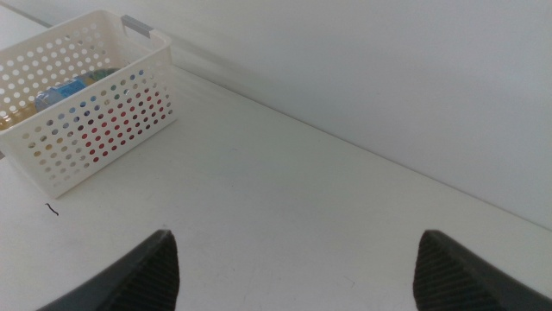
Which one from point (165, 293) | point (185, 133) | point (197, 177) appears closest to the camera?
point (165, 293)

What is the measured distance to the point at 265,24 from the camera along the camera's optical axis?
596 mm

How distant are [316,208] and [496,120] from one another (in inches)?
9.95

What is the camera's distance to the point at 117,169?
0.599 metres

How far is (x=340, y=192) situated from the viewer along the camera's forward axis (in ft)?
1.905

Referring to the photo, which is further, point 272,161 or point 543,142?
point 272,161

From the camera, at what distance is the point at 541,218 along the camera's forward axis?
1.705 ft

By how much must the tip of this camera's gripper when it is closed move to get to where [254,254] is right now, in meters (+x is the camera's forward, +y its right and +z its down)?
(0.385, -0.035, 0.096)

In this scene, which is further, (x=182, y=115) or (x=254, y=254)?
(x=182, y=115)

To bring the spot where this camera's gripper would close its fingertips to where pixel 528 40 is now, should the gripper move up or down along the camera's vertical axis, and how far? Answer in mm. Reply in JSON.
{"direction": "up", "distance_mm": 149}

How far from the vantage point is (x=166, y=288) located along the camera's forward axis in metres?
0.106

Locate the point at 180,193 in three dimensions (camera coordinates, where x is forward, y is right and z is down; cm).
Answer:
(56.8, -13.8, 5.6)

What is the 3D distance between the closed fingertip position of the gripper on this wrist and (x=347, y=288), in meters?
0.386

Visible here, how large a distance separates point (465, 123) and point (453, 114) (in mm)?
19

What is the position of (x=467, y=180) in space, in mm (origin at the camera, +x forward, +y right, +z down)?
(553, 271, 35)

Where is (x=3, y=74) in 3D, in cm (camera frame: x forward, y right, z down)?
(58.2, -40.5, -12.0)

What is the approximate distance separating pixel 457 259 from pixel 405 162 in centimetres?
53.1

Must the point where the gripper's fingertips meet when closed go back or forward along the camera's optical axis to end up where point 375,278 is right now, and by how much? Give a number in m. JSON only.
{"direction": "forward", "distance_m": 0.366}

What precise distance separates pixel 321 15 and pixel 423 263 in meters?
0.470

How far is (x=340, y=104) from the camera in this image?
1.999ft

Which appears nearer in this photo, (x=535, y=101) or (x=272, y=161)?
(x=535, y=101)

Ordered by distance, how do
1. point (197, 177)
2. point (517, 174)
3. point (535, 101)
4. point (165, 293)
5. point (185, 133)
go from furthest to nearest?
point (185, 133) → point (197, 177) → point (517, 174) → point (535, 101) → point (165, 293)

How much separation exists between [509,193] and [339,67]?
0.286 meters

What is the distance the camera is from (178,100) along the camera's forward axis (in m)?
0.718

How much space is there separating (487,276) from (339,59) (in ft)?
1.632

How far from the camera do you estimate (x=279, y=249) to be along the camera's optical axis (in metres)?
0.510

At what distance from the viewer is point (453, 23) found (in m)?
0.434
